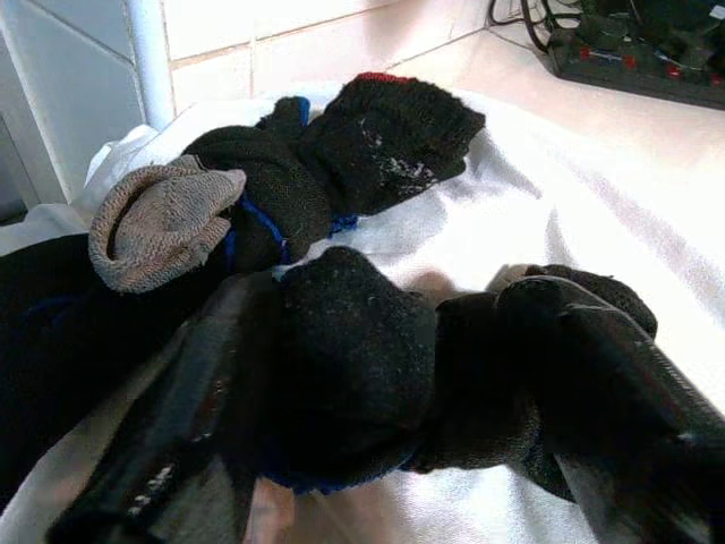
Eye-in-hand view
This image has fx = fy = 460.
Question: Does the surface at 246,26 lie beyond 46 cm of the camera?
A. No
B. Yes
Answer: A

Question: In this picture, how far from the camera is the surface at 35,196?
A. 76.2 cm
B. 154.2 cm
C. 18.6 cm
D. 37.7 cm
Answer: D

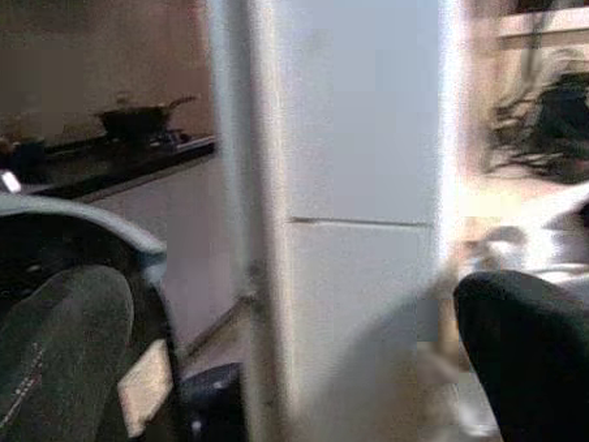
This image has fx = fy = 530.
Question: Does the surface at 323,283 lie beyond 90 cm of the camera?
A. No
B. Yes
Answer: A

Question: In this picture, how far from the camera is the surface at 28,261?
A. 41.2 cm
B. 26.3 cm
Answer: A

